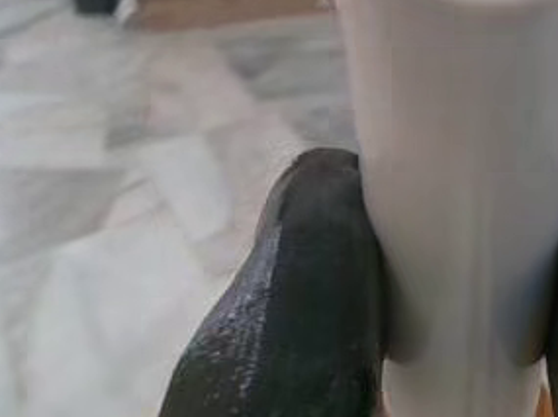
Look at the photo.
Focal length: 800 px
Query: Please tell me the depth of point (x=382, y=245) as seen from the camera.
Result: 7.9 centimeters
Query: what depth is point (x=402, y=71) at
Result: 6.4 centimeters
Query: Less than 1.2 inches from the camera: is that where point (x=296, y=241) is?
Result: no
